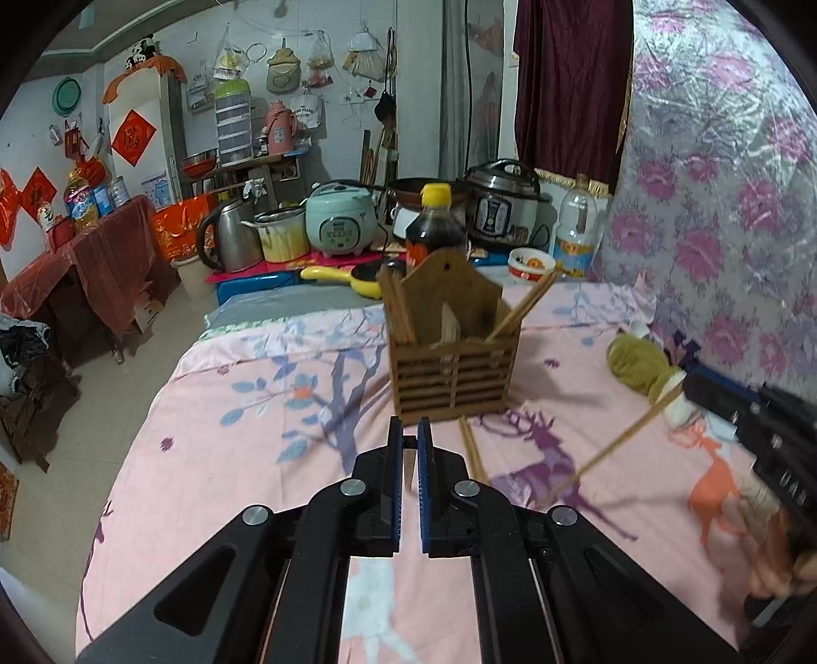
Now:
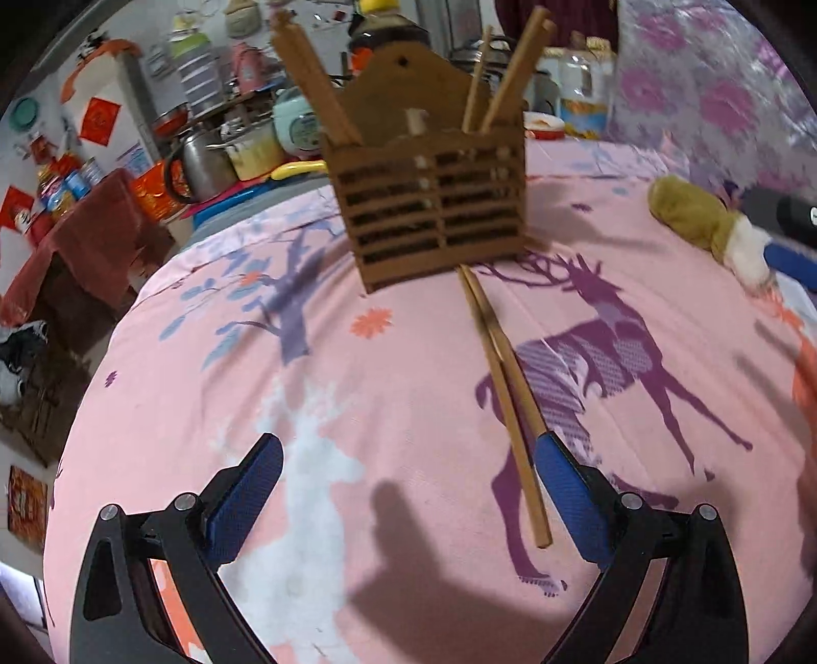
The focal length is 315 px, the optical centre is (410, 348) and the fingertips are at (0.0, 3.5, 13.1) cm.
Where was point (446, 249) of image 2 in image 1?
[453, 408]
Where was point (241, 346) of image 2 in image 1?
[308, 454]
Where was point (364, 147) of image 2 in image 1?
[416, 346]
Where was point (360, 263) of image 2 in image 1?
[399, 413]
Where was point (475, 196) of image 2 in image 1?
[478, 379]
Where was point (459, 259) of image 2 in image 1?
[461, 413]
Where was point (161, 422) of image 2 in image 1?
[241, 498]
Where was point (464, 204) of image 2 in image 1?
[470, 383]
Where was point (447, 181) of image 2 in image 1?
[462, 370]
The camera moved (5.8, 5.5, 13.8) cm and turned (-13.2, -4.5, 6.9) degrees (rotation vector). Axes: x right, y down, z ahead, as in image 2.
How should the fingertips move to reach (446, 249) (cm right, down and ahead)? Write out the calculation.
Match in image 1: (453, 408)
Lens distortion: too large to triangulate
Depth ≈ 24.0 cm
Right of the camera ≈ 2.8 cm
Down from the camera ≈ -7.9 cm
From the fingertips = (right, down, depth) − fingertips = (2.8, -7.9, 24.0) − (0.0, 3.5, 13.1) = (2.8, -11.4, 10.9) cm
Is that point where the fingertips would close? no
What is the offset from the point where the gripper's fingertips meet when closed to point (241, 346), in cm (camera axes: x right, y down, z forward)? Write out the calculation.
Match in image 1: (308, 454)
Lens distortion: too large to triangulate
Depth ≈ 23.1 cm
Right of the camera ≈ -13.8 cm
Down from the camera ≈ -0.2 cm
From the fingertips = (right, down, depth) − fingertips = (-13.8, -0.2, 23.1) − (0.0, 3.5, 13.1) = (-13.8, -3.7, 10.0) cm
Is that point where the fingertips would close? no
